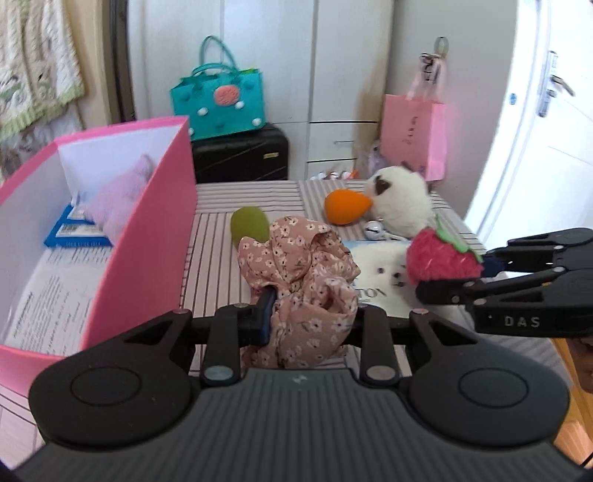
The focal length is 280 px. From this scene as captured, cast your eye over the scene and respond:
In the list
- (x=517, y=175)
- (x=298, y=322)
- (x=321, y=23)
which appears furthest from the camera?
(x=321, y=23)

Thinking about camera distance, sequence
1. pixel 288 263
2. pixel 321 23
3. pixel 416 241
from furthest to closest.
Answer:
pixel 321 23 → pixel 416 241 → pixel 288 263

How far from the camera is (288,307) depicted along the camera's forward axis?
0.11 m

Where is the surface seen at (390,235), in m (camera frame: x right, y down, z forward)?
(0.102, 0.007, 0.292)

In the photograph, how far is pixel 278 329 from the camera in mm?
106

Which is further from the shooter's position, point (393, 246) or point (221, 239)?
point (221, 239)

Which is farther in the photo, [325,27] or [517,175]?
[325,27]

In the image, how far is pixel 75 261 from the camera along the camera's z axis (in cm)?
22.2

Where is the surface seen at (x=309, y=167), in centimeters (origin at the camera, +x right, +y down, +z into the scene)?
(5.0, -27.1, 120.1)

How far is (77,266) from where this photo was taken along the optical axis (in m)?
0.22

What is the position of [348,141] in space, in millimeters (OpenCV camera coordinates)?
(223, -388, 1172)

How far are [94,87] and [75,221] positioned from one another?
933 millimetres

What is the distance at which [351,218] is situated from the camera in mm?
296

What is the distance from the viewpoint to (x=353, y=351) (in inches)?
7.33

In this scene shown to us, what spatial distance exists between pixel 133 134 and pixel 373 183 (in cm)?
27.8

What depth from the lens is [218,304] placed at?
0.21m

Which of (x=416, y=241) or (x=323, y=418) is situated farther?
(x=416, y=241)

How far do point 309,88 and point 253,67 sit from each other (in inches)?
9.20

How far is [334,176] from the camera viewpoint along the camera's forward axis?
4.037 ft

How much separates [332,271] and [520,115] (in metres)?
0.77

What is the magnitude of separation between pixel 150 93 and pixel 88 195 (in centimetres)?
71.8

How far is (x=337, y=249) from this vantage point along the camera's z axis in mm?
152

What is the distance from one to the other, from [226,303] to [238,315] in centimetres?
12.3
